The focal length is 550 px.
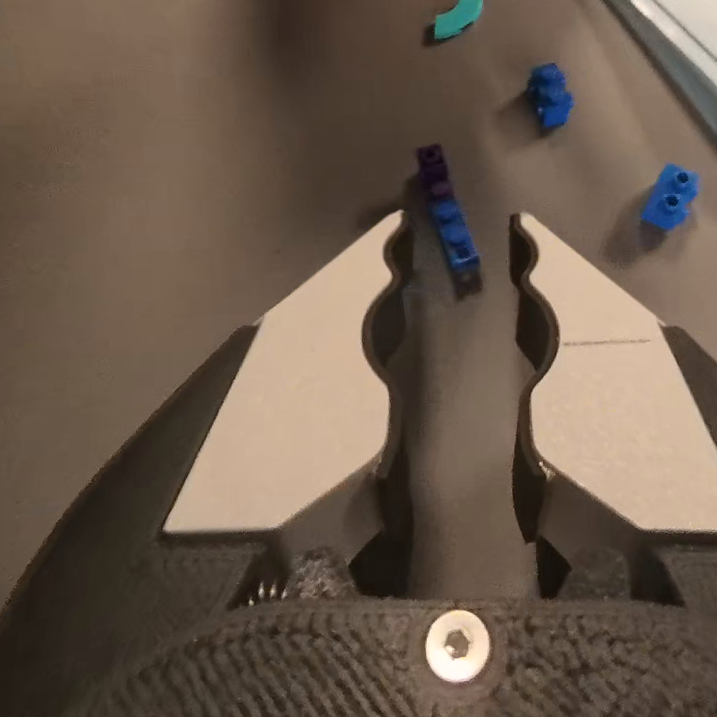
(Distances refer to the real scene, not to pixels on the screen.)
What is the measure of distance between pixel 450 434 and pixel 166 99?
14.8 cm

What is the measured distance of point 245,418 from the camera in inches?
3.34

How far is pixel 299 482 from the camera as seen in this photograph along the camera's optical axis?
0.248ft

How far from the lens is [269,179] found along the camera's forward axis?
17.7 centimetres

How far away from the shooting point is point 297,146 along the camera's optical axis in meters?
0.176

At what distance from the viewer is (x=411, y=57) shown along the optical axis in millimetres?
172

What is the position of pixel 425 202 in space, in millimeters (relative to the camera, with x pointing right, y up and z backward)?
(21, 49, -162)

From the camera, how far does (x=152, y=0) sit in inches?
7.91

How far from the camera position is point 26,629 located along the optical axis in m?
0.068

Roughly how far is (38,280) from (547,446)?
0.567ft

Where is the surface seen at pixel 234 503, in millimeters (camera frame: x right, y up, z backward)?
(-14, -17, -75)

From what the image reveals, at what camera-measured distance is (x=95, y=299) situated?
0.603ft

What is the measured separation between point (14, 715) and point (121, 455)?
0.094ft

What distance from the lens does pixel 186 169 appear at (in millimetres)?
184

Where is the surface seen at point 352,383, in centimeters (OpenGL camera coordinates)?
(0.0, -0.3, -8.7)

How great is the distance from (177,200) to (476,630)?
16.4cm
